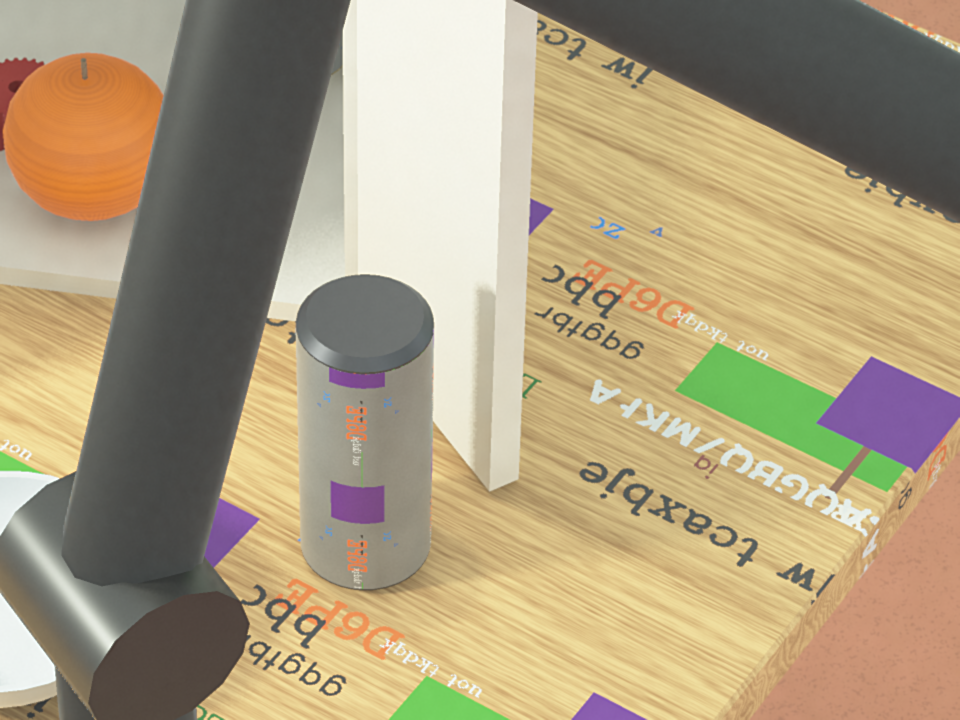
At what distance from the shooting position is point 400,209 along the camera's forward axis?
4.931ft

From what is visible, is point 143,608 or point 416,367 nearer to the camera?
point 143,608

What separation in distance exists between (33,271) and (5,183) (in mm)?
57

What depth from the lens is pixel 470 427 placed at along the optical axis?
1522 mm

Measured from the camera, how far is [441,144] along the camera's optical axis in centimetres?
144.1

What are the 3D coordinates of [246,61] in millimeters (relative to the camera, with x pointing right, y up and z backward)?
(-69, 89, -1102)

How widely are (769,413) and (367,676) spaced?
222 millimetres

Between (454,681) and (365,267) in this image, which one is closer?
(454,681)

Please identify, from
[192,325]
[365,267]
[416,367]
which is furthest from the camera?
[365,267]

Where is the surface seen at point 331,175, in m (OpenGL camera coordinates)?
(-0.066, 0.082, -1.650)

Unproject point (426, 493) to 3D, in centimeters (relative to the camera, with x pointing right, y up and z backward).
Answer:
(-2.1, -5.3, -147.2)

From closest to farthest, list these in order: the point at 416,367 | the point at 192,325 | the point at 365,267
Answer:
1. the point at 192,325
2. the point at 416,367
3. the point at 365,267

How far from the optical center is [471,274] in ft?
4.80

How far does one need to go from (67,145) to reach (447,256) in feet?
0.65

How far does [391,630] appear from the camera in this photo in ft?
4.86

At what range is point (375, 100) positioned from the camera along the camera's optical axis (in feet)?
4.87

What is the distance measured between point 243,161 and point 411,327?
29.6 centimetres

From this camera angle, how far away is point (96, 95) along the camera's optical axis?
1583 millimetres

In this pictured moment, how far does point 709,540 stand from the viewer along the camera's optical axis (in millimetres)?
1517

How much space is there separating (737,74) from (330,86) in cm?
58.7

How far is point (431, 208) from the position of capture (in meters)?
1.47

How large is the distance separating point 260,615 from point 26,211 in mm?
248

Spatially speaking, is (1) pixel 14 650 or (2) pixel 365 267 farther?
(2) pixel 365 267
